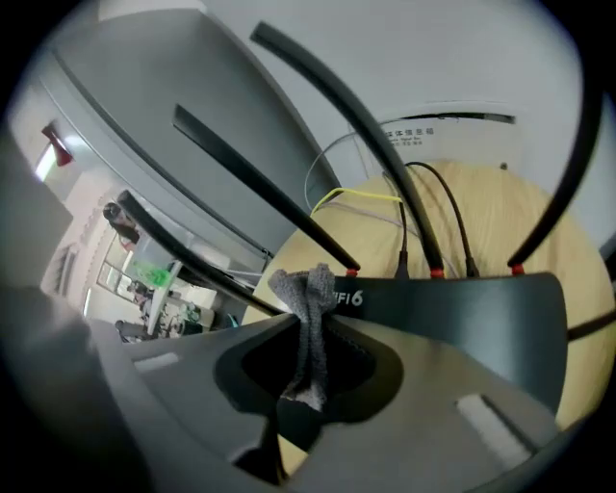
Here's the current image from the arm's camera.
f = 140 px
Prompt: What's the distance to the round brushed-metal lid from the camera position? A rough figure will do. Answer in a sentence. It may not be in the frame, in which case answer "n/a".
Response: n/a

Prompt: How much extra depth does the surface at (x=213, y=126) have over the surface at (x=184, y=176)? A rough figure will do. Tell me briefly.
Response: Estimated 3 centimetres.

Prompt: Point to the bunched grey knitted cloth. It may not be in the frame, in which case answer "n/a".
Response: (x=306, y=324)

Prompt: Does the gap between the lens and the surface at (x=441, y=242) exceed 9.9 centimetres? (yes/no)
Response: Yes.

